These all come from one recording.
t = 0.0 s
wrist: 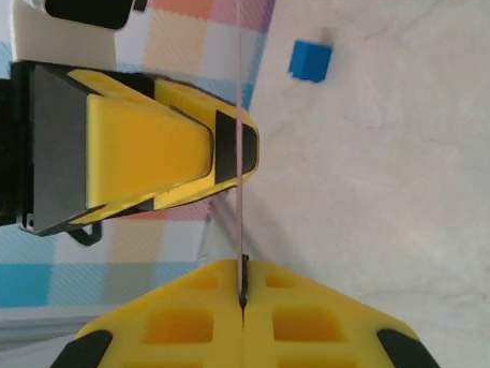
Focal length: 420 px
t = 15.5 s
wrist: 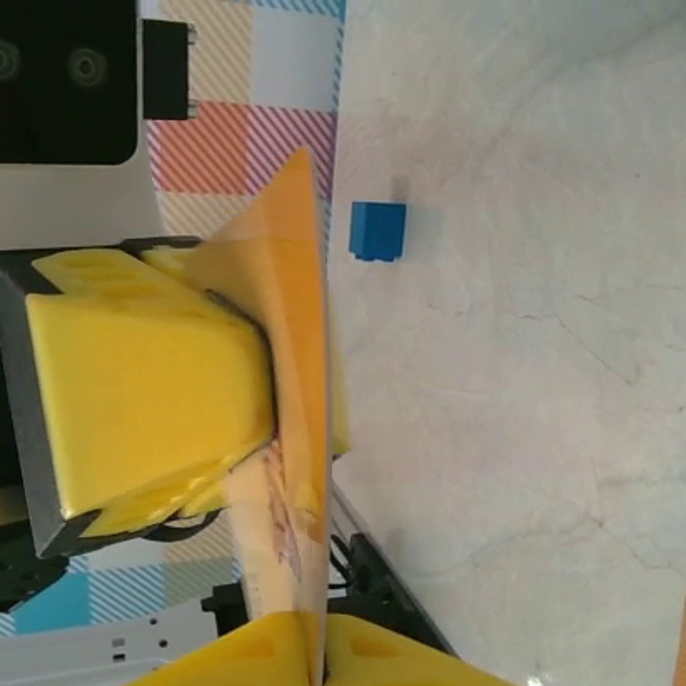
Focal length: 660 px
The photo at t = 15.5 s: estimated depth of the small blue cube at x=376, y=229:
48.7 cm.
